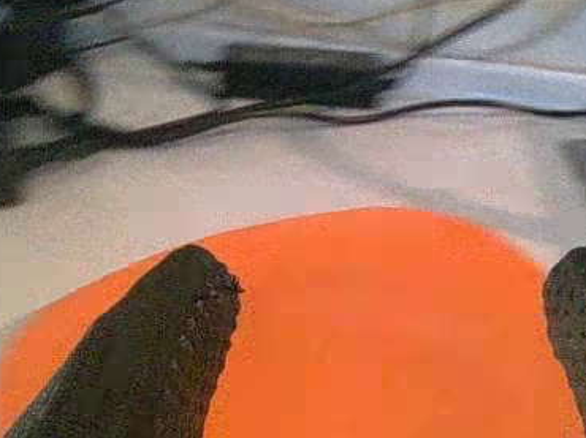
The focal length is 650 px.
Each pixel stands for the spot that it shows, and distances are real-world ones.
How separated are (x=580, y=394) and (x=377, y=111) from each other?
43.5cm

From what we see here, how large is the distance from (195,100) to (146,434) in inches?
17.78

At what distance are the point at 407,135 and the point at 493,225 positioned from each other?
128mm

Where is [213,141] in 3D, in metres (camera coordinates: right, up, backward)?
(-0.054, 0.053, -0.444)

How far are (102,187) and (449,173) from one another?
0.224 metres

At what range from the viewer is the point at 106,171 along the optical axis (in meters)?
0.398

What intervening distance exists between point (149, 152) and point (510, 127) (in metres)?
0.281

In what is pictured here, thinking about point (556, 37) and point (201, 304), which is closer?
point (201, 304)

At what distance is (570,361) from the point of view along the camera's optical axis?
9.3 centimetres

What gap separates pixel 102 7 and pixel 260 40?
137 millimetres

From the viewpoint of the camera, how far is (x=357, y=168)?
42.6cm

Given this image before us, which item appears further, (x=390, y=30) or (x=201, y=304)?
(x=390, y=30)

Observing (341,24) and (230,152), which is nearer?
(230,152)

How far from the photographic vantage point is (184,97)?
505 mm

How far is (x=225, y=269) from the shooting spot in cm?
10.2

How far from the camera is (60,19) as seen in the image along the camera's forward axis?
53.1 cm

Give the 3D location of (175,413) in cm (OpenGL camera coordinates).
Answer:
(-1.4, -2.3, -7.5)

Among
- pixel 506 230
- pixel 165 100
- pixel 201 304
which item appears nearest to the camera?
pixel 201 304

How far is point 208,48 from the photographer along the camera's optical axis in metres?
0.550

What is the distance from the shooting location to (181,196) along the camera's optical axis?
0.378 meters

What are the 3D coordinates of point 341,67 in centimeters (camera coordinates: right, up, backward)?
(3.9, 11.9, -50.5)

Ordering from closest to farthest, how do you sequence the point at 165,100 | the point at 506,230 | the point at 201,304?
the point at 201,304, the point at 506,230, the point at 165,100

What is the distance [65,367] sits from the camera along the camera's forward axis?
7.2cm
